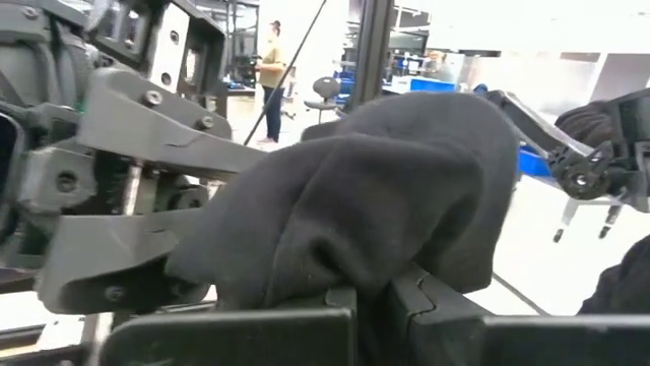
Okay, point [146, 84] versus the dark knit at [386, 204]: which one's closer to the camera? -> The dark knit at [386, 204]
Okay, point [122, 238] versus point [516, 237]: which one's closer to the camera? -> Point [122, 238]
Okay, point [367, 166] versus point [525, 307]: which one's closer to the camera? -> Point [367, 166]
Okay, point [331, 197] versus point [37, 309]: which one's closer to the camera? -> Point [331, 197]
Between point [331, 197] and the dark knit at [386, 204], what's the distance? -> Roughly 1.3 cm
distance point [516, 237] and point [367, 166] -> Roughly 359.3 cm
